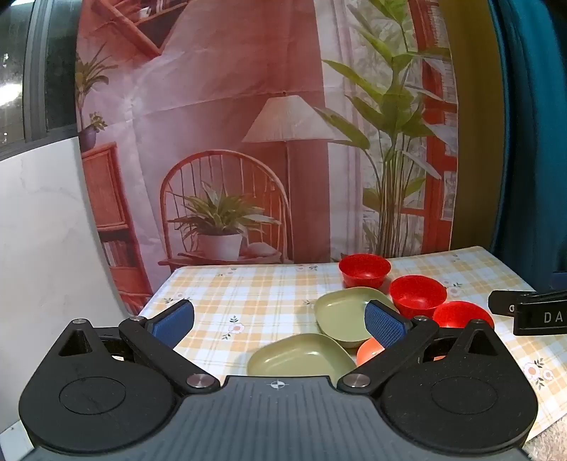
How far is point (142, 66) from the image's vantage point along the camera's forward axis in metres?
0.617

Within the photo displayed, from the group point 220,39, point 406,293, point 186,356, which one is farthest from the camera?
point 220,39

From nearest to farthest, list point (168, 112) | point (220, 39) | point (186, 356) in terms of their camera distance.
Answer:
point (186, 356)
point (220, 39)
point (168, 112)

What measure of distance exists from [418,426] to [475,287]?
2.118ft

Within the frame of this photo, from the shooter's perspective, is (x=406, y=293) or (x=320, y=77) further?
(x=320, y=77)

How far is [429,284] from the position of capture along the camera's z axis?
478 mm

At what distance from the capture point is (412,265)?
2.117 feet

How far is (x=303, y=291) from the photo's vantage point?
0.600 metres

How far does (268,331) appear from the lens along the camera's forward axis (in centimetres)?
48.4

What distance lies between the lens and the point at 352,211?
74.2 cm

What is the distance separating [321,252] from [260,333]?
1.294 feet

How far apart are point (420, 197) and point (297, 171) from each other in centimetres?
36.9

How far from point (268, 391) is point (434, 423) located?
40 millimetres

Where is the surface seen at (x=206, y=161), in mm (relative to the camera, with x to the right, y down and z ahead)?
(-205, -227, 727)

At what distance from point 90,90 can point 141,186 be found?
43.2 centimetres

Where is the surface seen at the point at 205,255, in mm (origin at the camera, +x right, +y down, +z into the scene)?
(-237, 53, 854)

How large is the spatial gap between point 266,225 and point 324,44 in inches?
21.79

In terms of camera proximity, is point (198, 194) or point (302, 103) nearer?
point (302, 103)

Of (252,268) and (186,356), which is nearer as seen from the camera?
(186,356)

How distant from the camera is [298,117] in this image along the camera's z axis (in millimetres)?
650

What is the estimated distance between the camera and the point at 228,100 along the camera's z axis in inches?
25.61

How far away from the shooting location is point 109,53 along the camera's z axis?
593 mm

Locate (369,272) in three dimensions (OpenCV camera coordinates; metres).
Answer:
(0.222, 0.080, 0.610)
